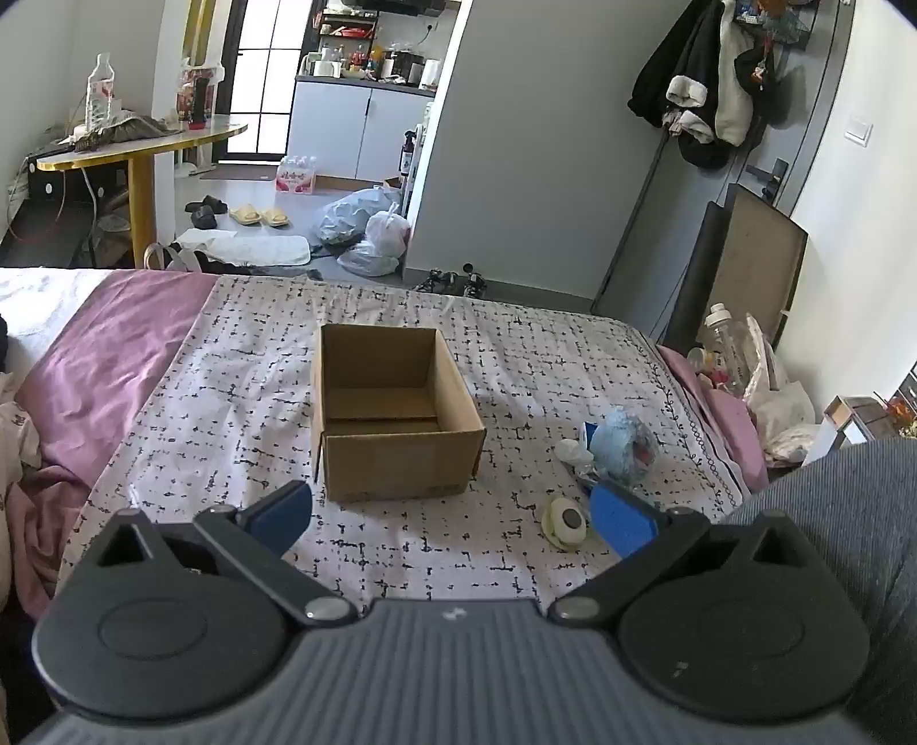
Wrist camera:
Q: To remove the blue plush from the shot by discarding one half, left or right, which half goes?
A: Right.
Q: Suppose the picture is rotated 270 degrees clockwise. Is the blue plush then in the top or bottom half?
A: Top.
